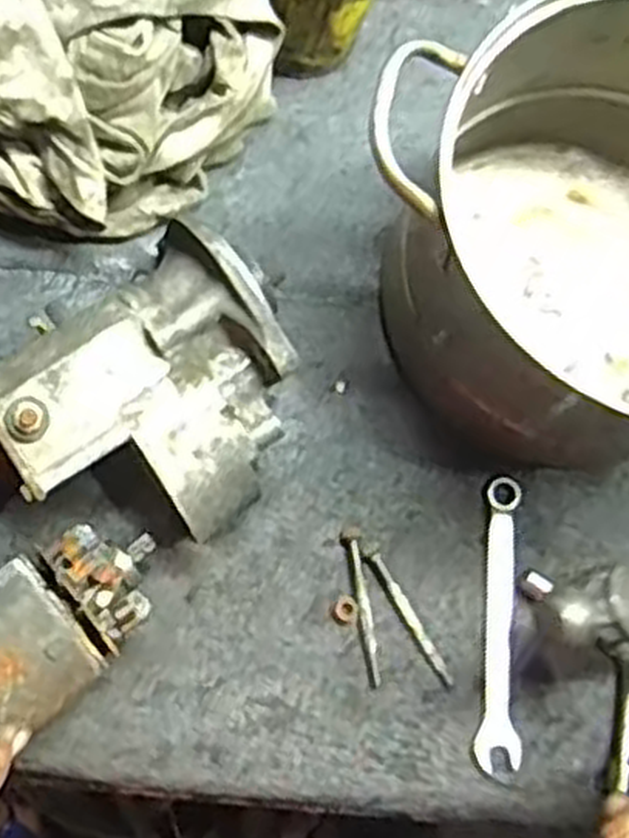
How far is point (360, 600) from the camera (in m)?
0.552
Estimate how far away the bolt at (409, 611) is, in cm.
55.2
